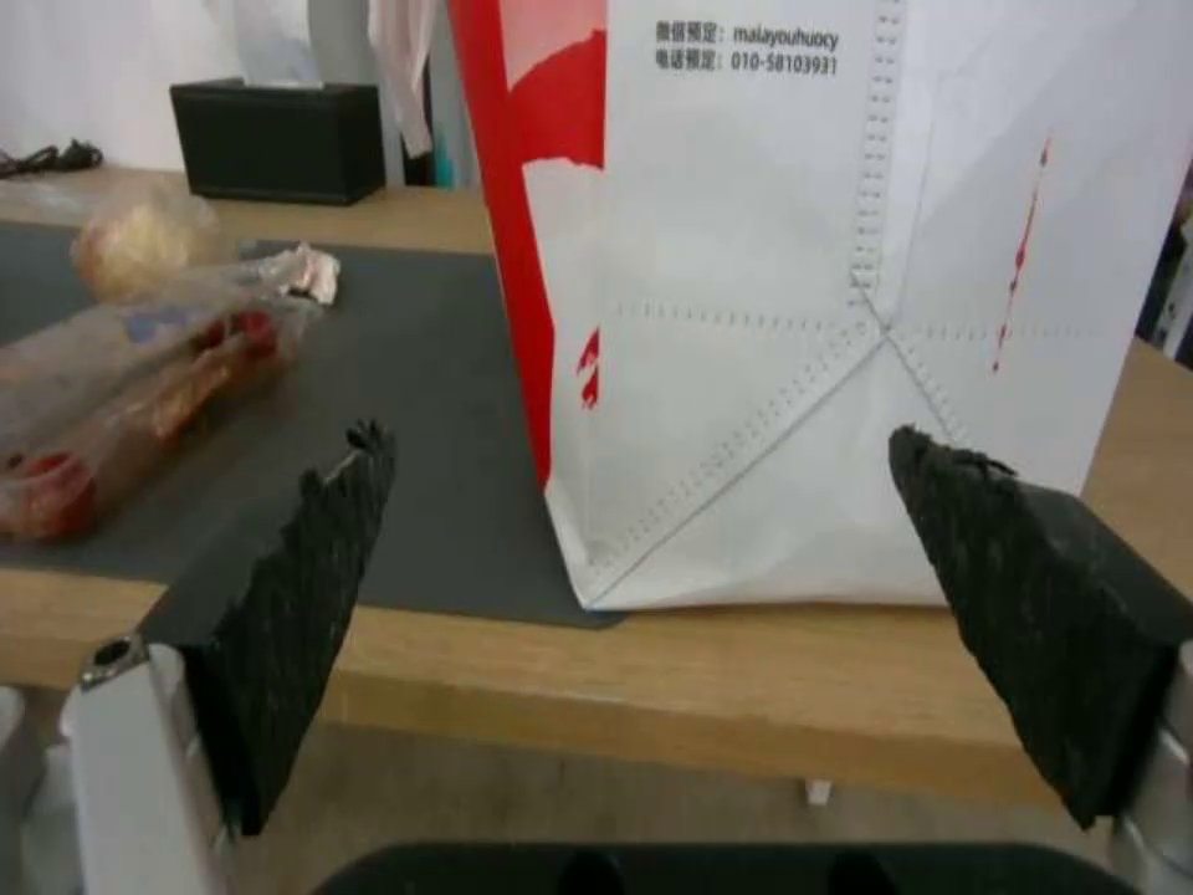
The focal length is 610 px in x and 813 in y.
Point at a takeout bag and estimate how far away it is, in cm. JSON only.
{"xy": [797, 231], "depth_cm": 19.9}
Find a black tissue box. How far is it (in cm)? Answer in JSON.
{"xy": [280, 144], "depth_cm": 72.2}
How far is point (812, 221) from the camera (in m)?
0.198
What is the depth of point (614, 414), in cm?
22.3
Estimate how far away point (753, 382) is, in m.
0.215
